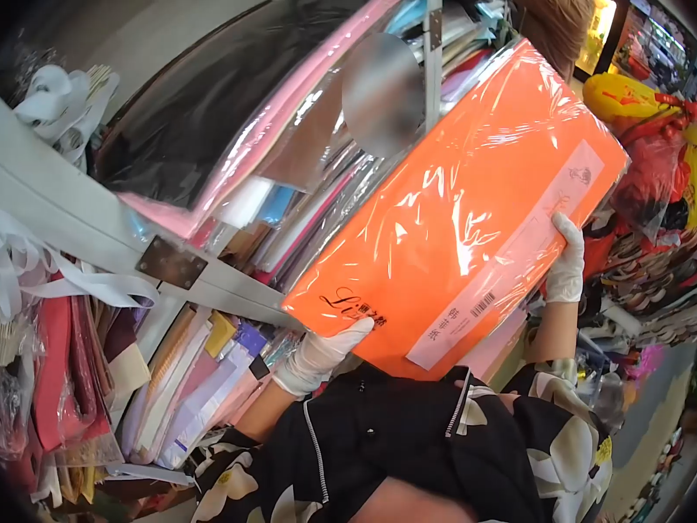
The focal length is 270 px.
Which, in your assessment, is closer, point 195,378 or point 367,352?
point 367,352

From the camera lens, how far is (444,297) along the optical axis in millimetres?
351

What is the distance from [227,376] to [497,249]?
53.4 centimetres

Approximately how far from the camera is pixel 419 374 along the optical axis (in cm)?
37.6

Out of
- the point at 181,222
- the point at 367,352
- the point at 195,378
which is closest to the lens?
the point at 181,222

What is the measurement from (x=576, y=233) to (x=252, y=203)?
1.382 feet

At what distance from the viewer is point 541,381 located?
25.2 centimetres

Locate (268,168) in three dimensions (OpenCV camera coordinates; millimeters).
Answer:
(-68, -79, 210)

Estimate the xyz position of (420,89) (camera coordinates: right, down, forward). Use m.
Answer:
(0.156, -0.379, 0.483)

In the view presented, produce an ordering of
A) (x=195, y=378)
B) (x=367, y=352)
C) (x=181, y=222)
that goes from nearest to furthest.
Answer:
1. (x=181, y=222)
2. (x=367, y=352)
3. (x=195, y=378)

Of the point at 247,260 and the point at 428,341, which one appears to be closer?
the point at 428,341

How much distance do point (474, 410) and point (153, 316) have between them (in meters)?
0.421

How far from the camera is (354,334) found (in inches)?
12.65

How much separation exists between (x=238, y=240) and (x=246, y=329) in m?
0.174

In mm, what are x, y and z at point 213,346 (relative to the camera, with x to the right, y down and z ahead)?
(-244, 152, 419)

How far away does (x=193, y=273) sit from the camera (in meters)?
0.307

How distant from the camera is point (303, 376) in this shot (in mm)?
337

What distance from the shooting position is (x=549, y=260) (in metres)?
0.322

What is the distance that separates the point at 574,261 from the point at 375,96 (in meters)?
0.492

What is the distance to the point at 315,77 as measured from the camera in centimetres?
22.4

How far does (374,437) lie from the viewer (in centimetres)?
21.1

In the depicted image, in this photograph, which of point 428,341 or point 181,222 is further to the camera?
point 428,341

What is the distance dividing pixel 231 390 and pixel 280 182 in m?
0.448
